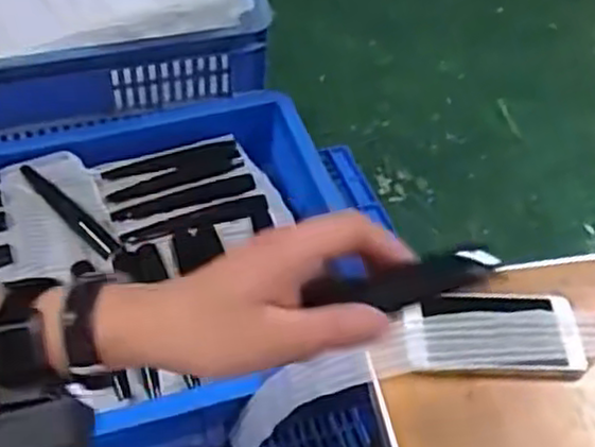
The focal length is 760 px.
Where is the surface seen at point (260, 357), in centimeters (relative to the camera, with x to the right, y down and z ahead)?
(-2.0, 7.3, 41.4)

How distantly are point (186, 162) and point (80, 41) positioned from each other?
0.638ft

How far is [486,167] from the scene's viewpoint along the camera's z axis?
1777 millimetres

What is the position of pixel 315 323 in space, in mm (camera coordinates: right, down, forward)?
(9, 53, 408)

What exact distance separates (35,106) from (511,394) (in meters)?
0.642

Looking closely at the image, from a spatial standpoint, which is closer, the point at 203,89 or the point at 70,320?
the point at 70,320

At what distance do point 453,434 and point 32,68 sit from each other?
618 mm

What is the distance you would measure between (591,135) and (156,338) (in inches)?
67.63

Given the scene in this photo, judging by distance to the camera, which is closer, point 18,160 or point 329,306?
point 329,306

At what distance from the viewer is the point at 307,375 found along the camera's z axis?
0.672 metres

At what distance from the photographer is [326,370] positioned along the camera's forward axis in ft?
2.162

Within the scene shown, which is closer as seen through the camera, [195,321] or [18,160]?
[195,321]

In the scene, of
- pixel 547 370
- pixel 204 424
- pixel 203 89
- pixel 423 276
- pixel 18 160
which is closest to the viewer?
pixel 423 276

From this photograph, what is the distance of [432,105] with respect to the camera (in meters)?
1.891

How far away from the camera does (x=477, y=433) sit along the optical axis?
62.7 cm

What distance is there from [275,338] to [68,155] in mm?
590

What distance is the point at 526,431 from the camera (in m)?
0.633

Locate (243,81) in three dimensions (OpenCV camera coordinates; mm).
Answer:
(-74, -193, 1018)

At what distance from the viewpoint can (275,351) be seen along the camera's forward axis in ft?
1.353

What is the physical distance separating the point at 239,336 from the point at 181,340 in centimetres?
3.2

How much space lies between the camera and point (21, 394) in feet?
1.409

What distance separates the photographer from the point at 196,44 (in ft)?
3.031

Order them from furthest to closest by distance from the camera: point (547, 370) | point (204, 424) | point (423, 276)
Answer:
point (204, 424)
point (547, 370)
point (423, 276)
